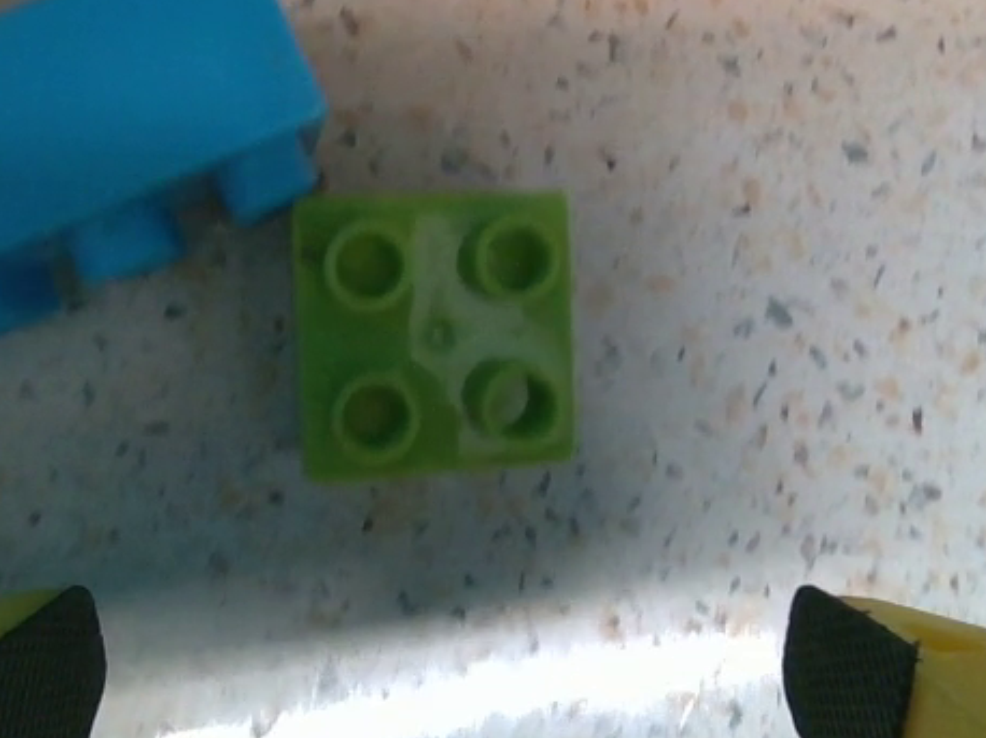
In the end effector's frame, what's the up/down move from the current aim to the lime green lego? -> I'd say 3.4 cm up.
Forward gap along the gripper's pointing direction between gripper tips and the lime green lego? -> 1.7 cm along the approach axis.
